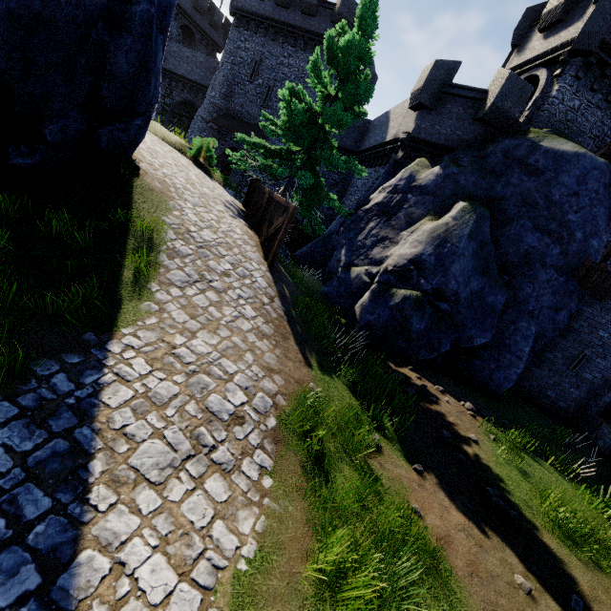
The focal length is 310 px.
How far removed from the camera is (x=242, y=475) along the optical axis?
3947 mm

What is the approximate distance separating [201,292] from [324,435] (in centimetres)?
385

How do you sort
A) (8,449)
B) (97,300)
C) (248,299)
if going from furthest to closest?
(248,299)
(97,300)
(8,449)

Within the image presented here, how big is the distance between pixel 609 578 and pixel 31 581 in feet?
26.4

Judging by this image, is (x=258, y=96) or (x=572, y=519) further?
(x=258, y=96)

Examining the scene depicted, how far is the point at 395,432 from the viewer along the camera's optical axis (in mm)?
6488

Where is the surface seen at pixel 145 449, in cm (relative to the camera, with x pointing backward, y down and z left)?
(-364, 171, 191)

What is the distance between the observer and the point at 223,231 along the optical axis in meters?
9.22

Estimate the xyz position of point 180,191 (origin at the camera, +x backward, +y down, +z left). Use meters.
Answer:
(-9.54, -3.56, 3.89)

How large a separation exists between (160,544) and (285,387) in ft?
9.81

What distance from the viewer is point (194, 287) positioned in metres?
6.62

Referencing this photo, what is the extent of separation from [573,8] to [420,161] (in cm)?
988

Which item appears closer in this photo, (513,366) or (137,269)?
(137,269)

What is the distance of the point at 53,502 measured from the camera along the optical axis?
2867mm

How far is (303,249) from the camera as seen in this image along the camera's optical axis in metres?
17.5

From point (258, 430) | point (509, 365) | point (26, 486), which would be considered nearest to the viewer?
point (26, 486)

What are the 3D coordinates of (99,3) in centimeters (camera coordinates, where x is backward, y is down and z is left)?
(-490, -485, 330)

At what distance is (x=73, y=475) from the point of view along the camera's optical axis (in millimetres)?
3119

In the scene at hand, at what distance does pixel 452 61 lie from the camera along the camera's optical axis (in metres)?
14.2

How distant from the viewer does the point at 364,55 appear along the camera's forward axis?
11773mm

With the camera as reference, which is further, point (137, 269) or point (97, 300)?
point (137, 269)

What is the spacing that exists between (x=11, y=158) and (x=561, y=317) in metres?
17.1

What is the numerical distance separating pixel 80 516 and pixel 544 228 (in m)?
15.2
